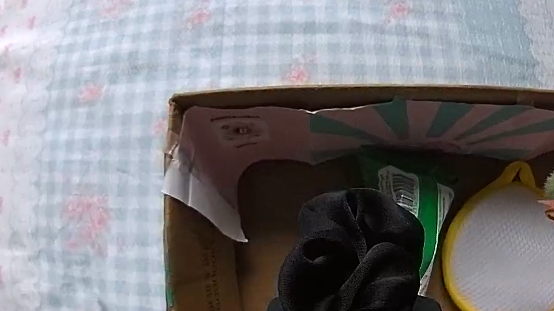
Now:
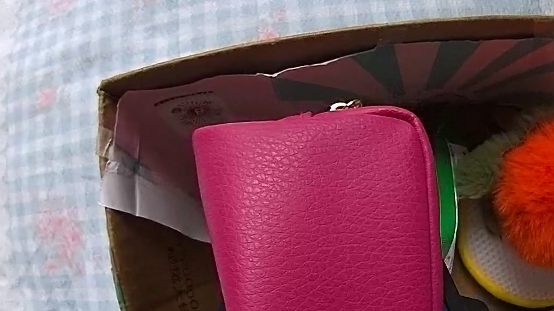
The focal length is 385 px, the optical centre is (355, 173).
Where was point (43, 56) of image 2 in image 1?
[92, 55]
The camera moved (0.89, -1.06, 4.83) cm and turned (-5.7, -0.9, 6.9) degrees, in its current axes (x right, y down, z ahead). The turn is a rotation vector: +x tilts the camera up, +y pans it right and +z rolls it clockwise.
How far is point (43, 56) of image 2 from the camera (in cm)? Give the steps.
Match in image 1: (92, 55)
Lens distortion: too large to triangulate
Estimated depth ≈ 25.3 cm
